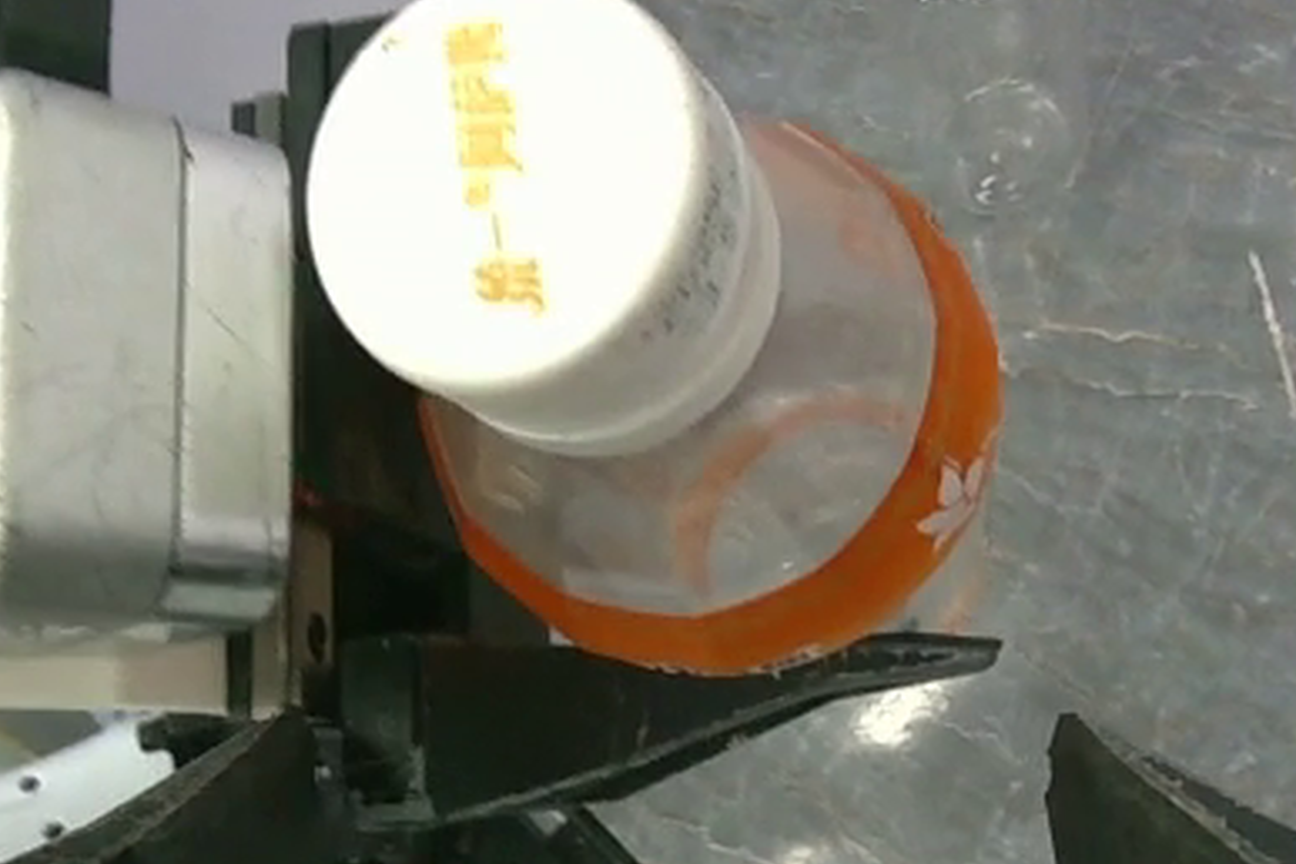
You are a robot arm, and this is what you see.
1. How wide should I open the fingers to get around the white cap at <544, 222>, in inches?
Something like 1.4 in.
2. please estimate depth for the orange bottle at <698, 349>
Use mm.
Estimated at 95 mm.
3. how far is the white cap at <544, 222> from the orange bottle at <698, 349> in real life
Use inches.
Approximately 0.6 in.
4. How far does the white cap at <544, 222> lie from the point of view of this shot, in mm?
Somewhere near 86 mm.
